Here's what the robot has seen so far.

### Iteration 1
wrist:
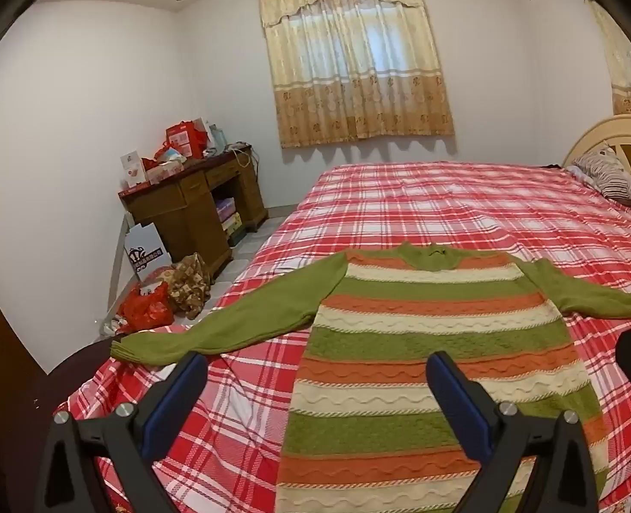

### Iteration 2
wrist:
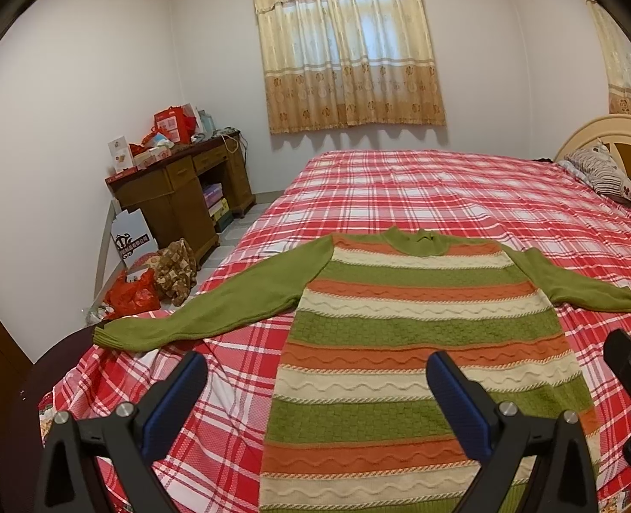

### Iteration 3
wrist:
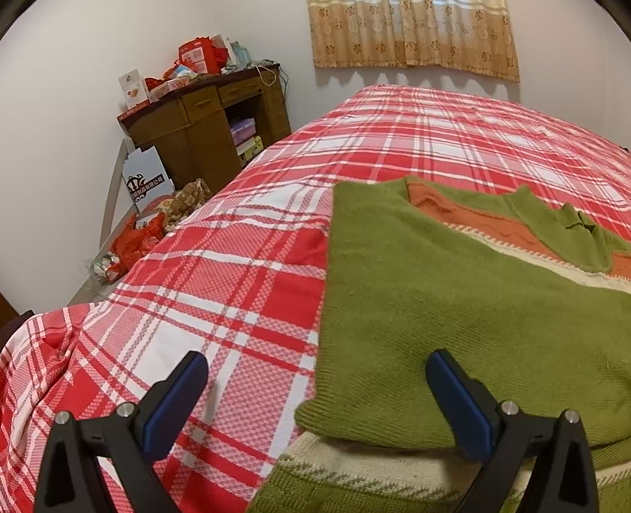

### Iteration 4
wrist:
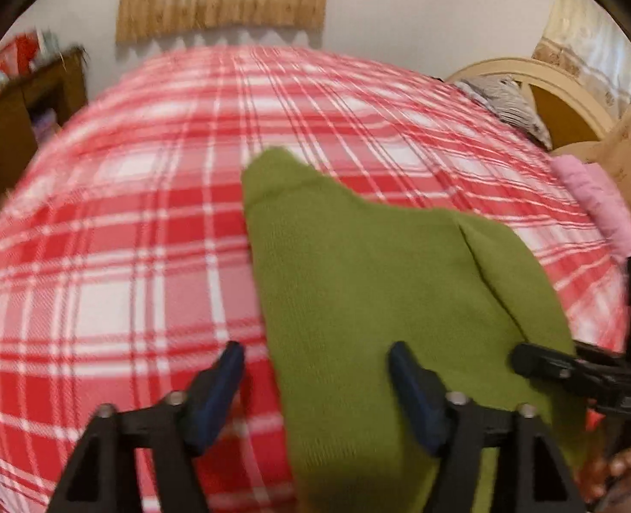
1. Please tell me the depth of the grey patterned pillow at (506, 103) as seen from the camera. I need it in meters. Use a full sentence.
In this image, the depth of the grey patterned pillow at (506, 103) is roughly 0.88 metres.
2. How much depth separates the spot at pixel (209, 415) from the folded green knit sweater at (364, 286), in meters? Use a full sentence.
How much farther the folded green knit sweater at (364, 286) is than the spot at pixel (209, 415) from the camera: 0.08 metres.
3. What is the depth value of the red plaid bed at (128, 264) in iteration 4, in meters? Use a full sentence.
The red plaid bed at (128, 264) in iteration 4 appears at a camera distance of 0.15 metres.
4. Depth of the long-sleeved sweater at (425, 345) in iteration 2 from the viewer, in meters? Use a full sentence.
Seen from the camera, the long-sleeved sweater at (425, 345) in iteration 2 lies at a depth of 0.29 metres.
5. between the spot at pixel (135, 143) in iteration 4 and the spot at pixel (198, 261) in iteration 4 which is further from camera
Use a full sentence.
Looking at the spot at pixel (135, 143) in iteration 4 and the spot at pixel (198, 261) in iteration 4, the one further back is the spot at pixel (135, 143) in iteration 4.
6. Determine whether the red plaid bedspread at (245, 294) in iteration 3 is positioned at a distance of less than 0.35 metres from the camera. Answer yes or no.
yes
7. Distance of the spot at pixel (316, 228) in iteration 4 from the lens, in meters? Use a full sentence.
In camera coordinates, the spot at pixel (316, 228) in iteration 4 has a depth of 0.16 metres.
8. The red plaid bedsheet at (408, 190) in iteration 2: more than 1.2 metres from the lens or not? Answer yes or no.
no
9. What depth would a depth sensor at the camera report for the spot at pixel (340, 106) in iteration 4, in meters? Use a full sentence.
The spot at pixel (340, 106) in iteration 4 lies at roughly 0.42 metres from the camera.
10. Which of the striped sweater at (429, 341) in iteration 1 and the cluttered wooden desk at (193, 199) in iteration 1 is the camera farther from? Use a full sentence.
Of the striped sweater at (429, 341) in iteration 1 and the cluttered wooden desk at (193, 199) in iteration 1, the one with the larger depth is the cluttered wooden desk.
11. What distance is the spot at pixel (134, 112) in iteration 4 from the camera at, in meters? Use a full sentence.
The depth at the spot at pixel (134, 112) in iteration 4 is 0.31 metres.
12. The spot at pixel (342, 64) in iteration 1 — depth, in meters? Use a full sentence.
Looking through the camera, the spot at pixel (342, 64) in iteration 1 is about 1.78 metres away.
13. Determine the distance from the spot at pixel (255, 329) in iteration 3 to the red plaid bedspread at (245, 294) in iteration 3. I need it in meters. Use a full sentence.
The real-world distance between the spot at pixel (255, 329) in iteration 3 and the red plaid bedspread at (245, 294) in iteration 3 is approximately 0.03 metres.
